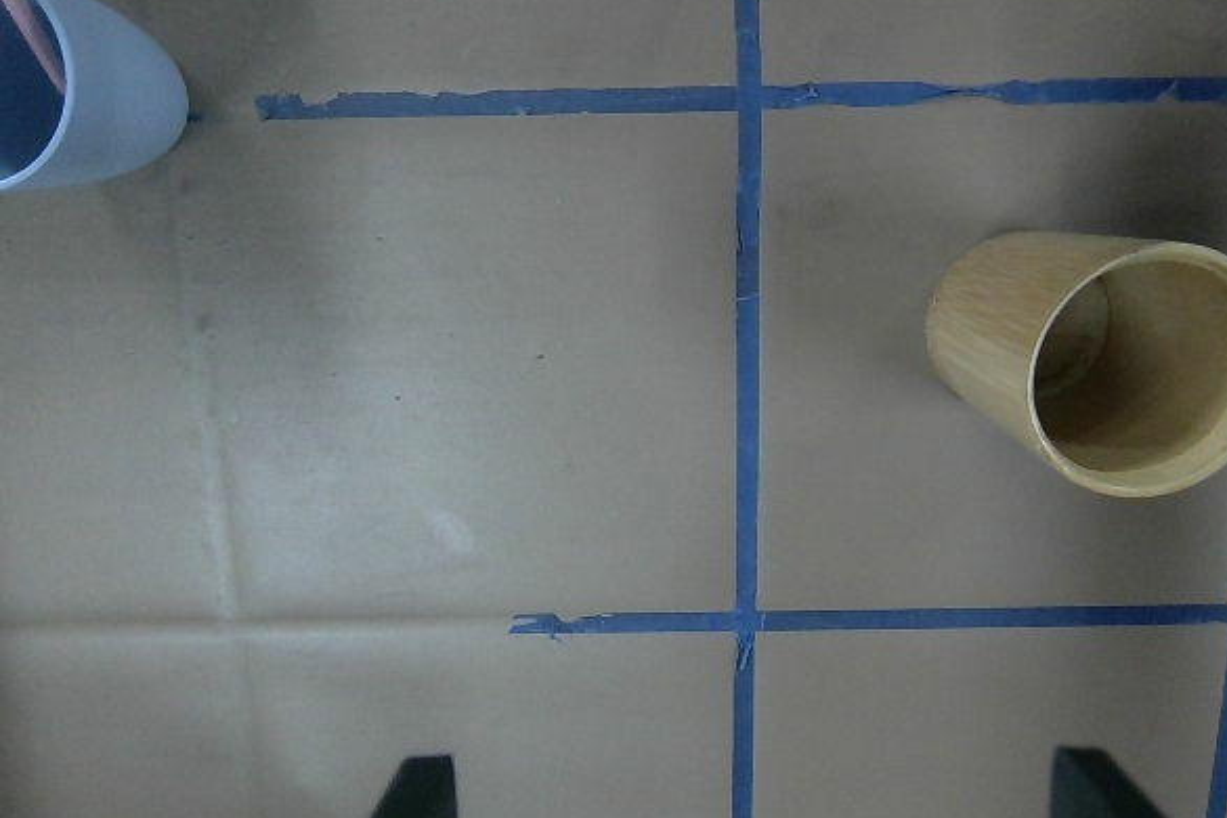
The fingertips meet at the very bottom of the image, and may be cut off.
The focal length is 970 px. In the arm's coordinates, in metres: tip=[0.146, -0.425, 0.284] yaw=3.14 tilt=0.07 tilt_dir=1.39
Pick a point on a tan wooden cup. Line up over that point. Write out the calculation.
Tan wooden cup: pixel (1125, 357)
Going straight down, the gripper lands at: (711, 445)
Error right in the picture ≈ 0.169 m
Error up in the picture ≈ 0.042 m
Picture right, in the arm's axes = (cos(yaw), sin(yaw)) = (cos(3.14), sin(3.14)) = (-1.000, 0.002)
Picture up, in the arm's axes = (-sin(yaw), cos(yaw)) = (-0.002, -1.000)
Move = error right · picture right + error up · picture up = 0.169 · (-1.000, 0.002) + 0.042 · (-0.002, -1.000) = (-0.169, -0.042) m
Goal = tip + move = (0.146, -0.425) + (-0.169, -0.042) = (-0.023, -0.467) m
Distance to move = √((-0.169)² + (-0.042)²) = 0.174 m
Lined up already (within 0.02 m)? 0.174 ≥ 0.02, so no
